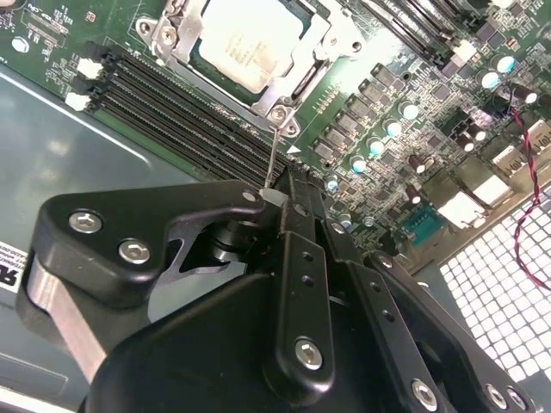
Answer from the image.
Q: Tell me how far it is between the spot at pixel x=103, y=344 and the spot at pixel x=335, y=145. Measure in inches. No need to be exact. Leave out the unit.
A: 7
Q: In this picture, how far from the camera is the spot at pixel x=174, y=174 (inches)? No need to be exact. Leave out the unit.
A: 8
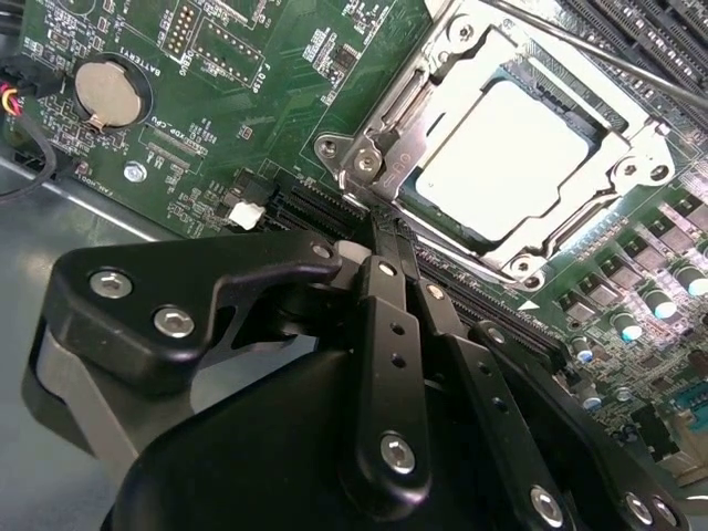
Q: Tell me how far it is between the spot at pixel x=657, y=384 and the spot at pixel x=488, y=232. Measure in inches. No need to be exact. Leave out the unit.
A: 5
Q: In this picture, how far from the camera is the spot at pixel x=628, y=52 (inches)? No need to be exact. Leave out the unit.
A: 5
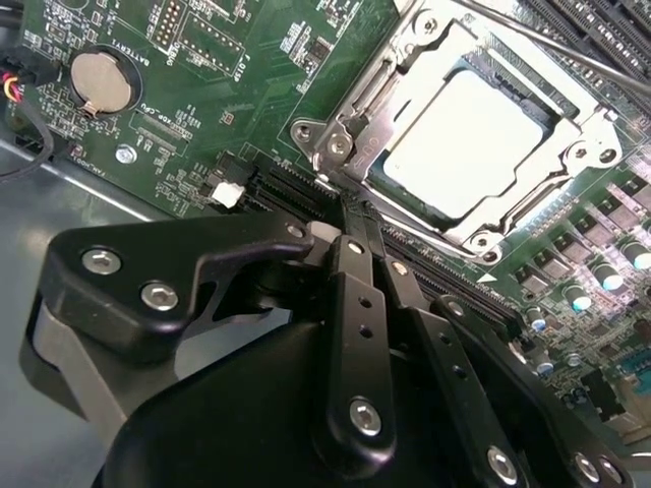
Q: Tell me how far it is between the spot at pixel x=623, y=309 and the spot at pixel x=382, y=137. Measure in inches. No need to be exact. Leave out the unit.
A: 6
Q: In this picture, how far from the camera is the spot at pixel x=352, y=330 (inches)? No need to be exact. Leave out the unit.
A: 3
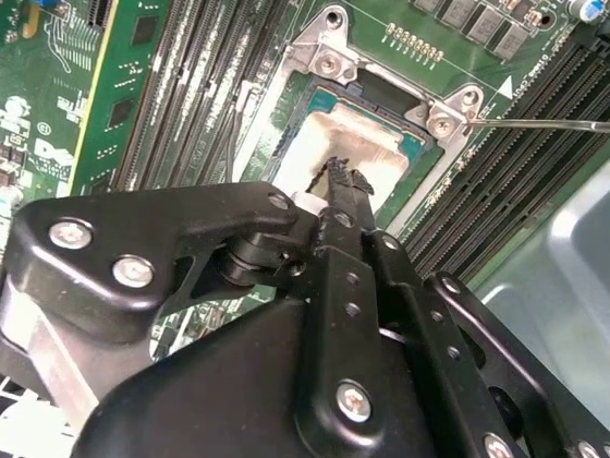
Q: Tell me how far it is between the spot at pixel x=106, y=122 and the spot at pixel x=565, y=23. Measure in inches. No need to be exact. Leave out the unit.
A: 6
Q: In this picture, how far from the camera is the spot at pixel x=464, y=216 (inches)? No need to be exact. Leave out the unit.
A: 7
